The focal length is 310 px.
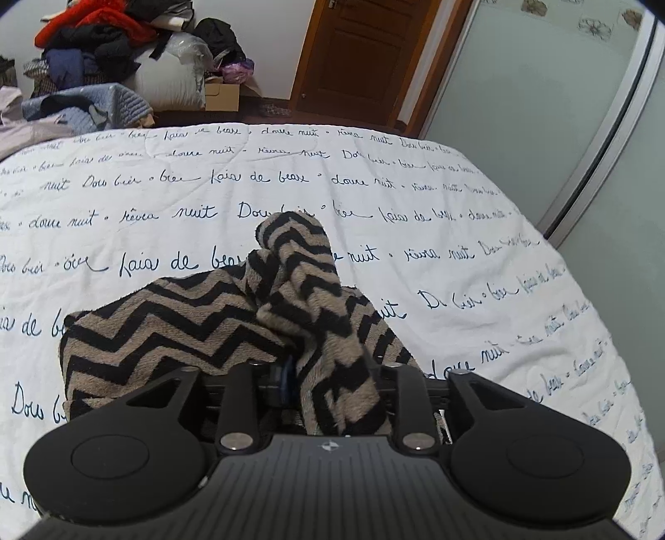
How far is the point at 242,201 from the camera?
12.21 inches

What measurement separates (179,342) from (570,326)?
41.5 centimetres

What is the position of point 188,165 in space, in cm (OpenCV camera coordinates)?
(-17.3, -14.0, 33.5)

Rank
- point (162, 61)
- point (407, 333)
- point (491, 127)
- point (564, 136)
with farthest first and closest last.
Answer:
point (162, 61)
point (491, 127)
point (564, 136)
point (407, 333)

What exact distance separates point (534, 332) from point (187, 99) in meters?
1.816

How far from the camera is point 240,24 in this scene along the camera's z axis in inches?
57.99

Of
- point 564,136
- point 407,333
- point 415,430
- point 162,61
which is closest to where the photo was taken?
point 415,430

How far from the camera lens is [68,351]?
112mm

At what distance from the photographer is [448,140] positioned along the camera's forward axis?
1.148 meters

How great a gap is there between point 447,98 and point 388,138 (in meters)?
0.895

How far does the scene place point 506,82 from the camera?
0.799m

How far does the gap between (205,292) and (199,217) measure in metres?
0.133

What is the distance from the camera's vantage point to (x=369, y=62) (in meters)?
1.881

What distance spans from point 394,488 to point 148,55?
74.37 inches

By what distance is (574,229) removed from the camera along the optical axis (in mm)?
661

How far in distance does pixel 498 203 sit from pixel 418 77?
2148 millimetres

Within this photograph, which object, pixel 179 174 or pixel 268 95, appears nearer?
pixel 179 174

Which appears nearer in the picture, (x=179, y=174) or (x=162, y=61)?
(x=179, y=174)

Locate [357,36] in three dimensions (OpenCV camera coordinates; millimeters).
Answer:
(199, -1720, 1697)

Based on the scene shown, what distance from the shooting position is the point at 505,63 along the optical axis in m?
0.776

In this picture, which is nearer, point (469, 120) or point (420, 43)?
point (469, 120)

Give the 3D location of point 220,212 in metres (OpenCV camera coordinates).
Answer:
(-0.109, -0.066, 0.292)

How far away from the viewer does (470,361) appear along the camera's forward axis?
0.241 meters
